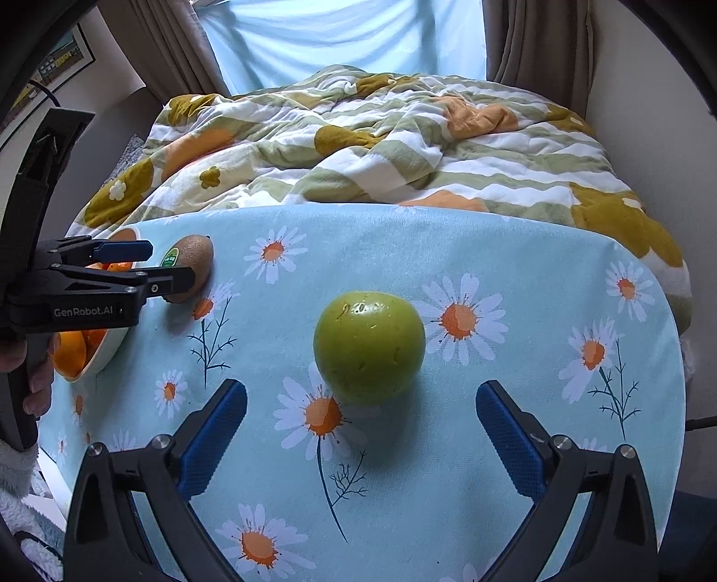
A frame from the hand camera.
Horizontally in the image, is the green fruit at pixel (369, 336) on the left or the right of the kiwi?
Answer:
right
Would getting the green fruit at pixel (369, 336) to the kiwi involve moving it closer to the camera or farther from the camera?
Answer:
farther
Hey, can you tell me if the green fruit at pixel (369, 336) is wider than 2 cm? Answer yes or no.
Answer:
yes
